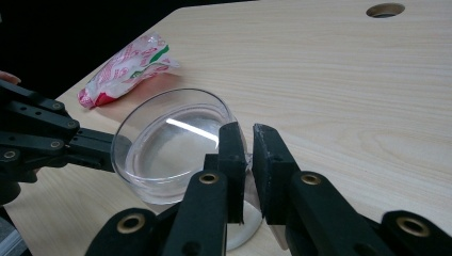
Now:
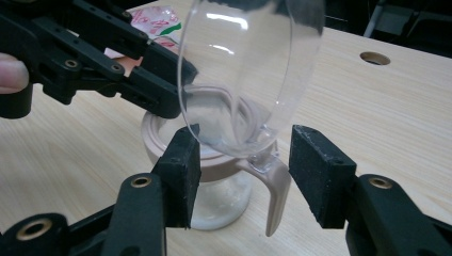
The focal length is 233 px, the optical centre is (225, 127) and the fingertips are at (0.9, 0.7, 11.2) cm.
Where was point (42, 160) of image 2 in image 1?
[75, 211]
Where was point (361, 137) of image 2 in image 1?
[382, 107]
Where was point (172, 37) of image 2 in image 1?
[161, 62]
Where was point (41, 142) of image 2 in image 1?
[72, 193]
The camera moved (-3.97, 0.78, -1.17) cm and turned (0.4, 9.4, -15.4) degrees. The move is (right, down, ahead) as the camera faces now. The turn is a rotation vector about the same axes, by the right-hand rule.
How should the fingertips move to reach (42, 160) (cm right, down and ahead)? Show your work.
Match in image 1: (75, 211)
Lens distortion: small
With the camera's turn undone = (75, 211) rotated by (-0.4, -9.4, 15.4) degrees = (-7, 170)
Parallax in x = -7 - 42 = -49 px
Pixels from centre = -7 - 225 = -232 px
Depth = (focal length × move right - pixels from centre × move ahead) / parallax = (233 × (-3.97) - (-232) × (-1.17)) / (-49) = (-925.01 - 271.44) / (-49) = -1196.45 / (-49) = 24.4 cm
Right of the camera ≈ -19.5 cm
Down from the camera ≈ 3.5 cm
Offset = (right, down, depth) - fingertips = (-19.5, 3.5, 24.4) - (0.9, 0.7, 11.2) = (-20.4, 2.8, 13.2) cm
Is that point where the fingertips would close? no
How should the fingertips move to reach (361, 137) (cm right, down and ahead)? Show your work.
Match in image 1: (382, 107)
Lens distortion: small
With the camera's turn undone = (382, 107) rotated by (-0.4, -9.4, 15.4) degrees = (331, 144)
Parallax in x = 331 - 361 = -30 px
Pixels from centre = 331 - 225 = 106 px
Depth = (focal length × move right - pixels from centre × move ahead) / parallax = (233 × (-3.97) - 106 × (-1.17)) / (-30) = (-925.01 - (-124.02)) / (-30) = -800.99 / (-30) = 26.7 cm
Right of the camera ≈ 15.8 cm
Down from the camera ≈ 1.1 cm
Offset = (right, down, depth) - fingertips = (15.8, 1.1, 26.7) - (0.9, 0.7, 11.2) = (14.9, 0.4, 15.5) cm
Is that point where the fingertips would close? no
